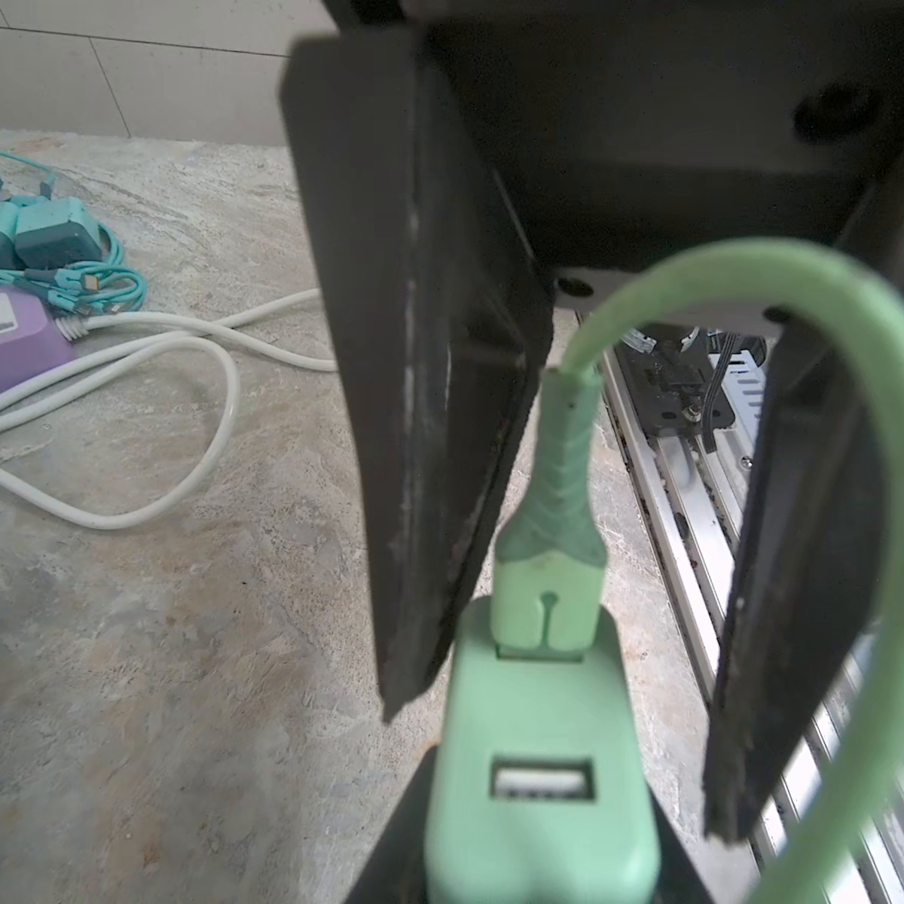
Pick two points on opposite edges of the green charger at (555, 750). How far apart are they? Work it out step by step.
Actual span ≈ 2.5 cm
Edge pixels: (439, 750), (638, 750)
Apparent span = 638 - 439 = 199 px
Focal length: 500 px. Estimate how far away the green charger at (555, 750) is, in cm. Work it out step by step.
Distance = focal length · actual span / apparent span = 500 · 2.5 / 199 = 6.3 cm
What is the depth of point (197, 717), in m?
0.234
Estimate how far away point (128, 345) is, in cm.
33.2
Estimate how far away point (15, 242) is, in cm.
33.7
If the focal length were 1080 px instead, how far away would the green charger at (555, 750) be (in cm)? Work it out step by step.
Distance = focal length · actual span / apparent span = 1080 · 2.5 / 199 = 13.6 cm
